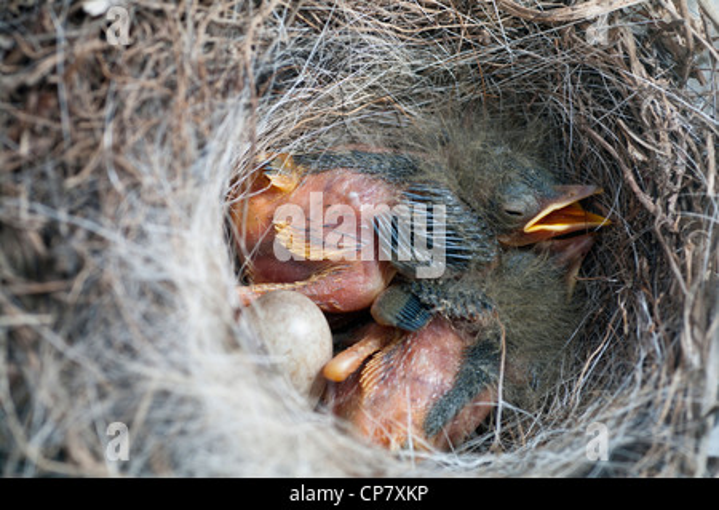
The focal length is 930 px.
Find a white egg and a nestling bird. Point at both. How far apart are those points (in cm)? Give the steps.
White egg: pixel (293, 336), depth ≈ 12.9 cm
Nestling bird: pixel (376, 197), depth ≈ 14.4 cm
Offset across the image ≈ 2.3 cm
Depth offset = 14.4 - 12.9 = 1.5 cm
Distance = sqrt(offset across the image^2 + depth offset^2) = sqrt(2.3^2 + 1.5^2) = 2.7 cm
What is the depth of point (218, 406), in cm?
10.7
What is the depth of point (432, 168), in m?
0.15
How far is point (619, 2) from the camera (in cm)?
14.1
